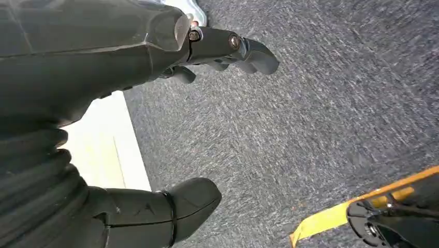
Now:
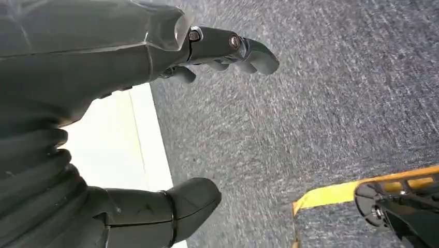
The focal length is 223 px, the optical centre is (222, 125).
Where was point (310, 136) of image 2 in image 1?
[295, 163]
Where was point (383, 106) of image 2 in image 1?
[354, 126]
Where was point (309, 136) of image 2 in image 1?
[294, 164]
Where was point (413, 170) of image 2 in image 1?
[394, 182]
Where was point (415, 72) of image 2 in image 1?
[373, 93]
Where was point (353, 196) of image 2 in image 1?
[346, 217]
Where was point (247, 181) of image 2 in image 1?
[241, 219]
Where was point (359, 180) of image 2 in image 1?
[348, 200]
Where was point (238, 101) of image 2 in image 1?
[223, 139]
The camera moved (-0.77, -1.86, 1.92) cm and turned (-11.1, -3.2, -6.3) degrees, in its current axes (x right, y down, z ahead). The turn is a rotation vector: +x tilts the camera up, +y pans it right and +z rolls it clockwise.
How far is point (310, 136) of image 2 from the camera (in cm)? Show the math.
In image 1: (295, 163)
Lens distortion: small
Without the rotation = (295, 163) rotated by (11.1, 3.2, 6.3) degrees = (305, 128)
Disparity in y = 128 - 136 = -8 px, too small to triangulate
Depth by eye ≈ 60.5 cm
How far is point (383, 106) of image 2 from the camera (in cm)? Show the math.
In image 1: (354, 126)
Lens distortion: small
Without the rotation = (354, 126) rotated by (11.1, 3.2, 6.3) degrees = (375, 98)
Disparity in x = 375 - 383 = -8 px, too small to triangulate
Depth by eye ≈ 48.1 cm
